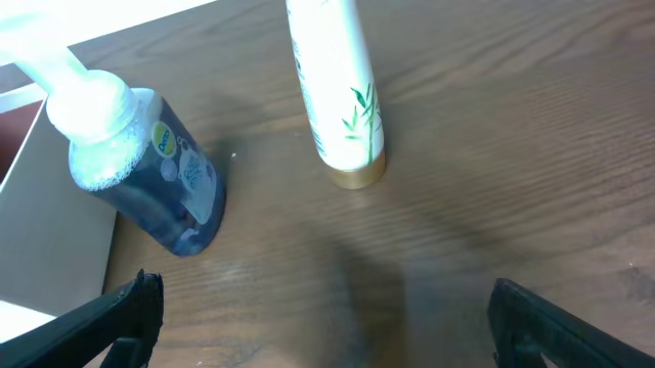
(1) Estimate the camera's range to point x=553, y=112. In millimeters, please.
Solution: 254 mm
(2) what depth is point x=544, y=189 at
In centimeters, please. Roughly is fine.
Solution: 22 cm
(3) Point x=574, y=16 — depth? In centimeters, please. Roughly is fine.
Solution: 31 cm
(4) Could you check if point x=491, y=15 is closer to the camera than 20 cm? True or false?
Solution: False
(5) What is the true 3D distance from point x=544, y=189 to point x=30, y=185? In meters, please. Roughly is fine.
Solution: 0.34 m
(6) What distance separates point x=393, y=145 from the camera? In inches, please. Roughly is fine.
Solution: 11 in
